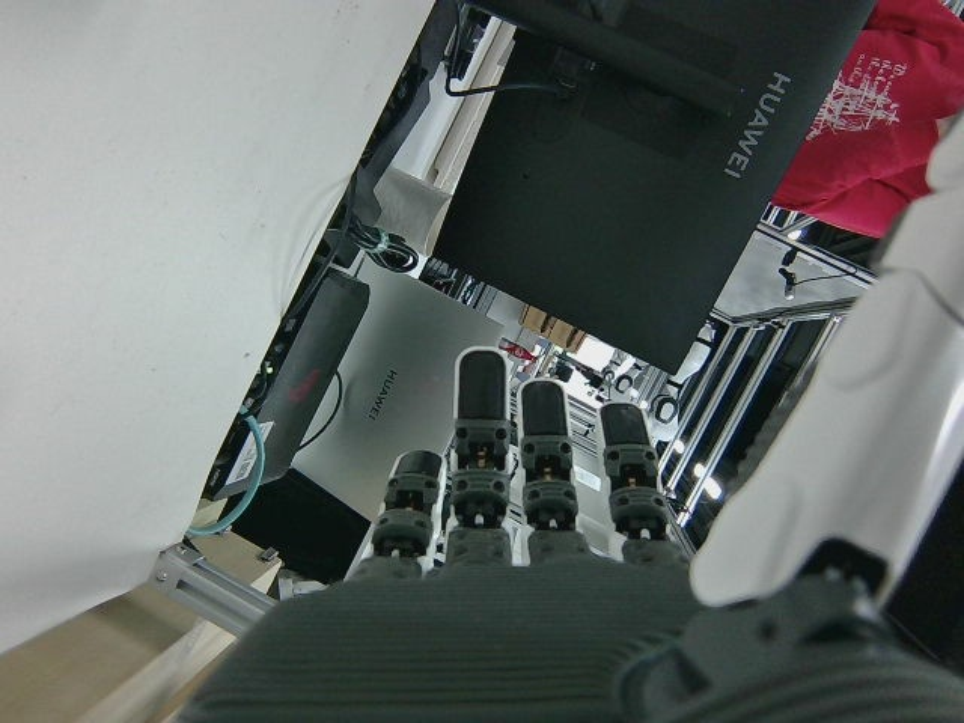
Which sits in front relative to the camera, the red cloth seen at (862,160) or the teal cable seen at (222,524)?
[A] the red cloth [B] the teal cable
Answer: B
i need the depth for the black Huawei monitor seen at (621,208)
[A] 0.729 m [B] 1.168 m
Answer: A
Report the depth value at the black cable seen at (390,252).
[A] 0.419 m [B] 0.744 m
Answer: B
